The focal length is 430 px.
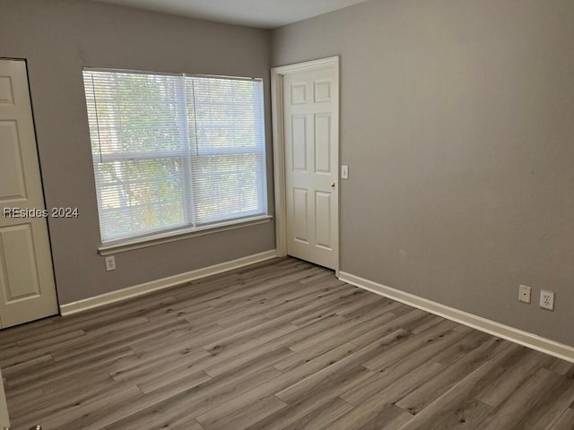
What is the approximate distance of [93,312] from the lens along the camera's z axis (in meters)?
3.54

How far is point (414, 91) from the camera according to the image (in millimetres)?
3250

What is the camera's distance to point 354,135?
12.4 ft

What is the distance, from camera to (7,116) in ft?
10.1

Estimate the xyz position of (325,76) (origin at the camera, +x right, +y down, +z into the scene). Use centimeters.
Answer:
(36, -131, 402)

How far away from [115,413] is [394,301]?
89.7 inches

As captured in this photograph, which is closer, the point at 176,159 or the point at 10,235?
the point at 10,235

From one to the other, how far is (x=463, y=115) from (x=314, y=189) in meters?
1.74

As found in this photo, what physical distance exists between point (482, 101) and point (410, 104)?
0.57 m

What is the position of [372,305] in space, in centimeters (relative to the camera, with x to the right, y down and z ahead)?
(71, 75, 351)

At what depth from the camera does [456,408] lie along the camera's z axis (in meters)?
2.23

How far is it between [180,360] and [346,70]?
2.71 meters

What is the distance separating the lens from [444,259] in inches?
128

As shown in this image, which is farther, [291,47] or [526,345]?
[291,47]

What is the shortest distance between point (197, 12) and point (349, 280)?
277 cm

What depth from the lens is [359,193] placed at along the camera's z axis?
3828 mm

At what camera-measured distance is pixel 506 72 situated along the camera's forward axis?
2713 mm

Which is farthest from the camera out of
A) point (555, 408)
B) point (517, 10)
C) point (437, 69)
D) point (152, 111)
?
point (152, 111)

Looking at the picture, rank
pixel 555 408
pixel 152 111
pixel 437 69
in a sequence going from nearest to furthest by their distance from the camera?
pixel 555 408
pixel 437 69
pixel 152 111

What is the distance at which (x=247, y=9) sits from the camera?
11.8 feet

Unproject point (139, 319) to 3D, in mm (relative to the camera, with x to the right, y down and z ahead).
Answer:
(-1173, 831, 3389)

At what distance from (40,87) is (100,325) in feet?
6.09

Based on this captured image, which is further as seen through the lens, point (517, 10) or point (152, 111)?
point (152, 111)
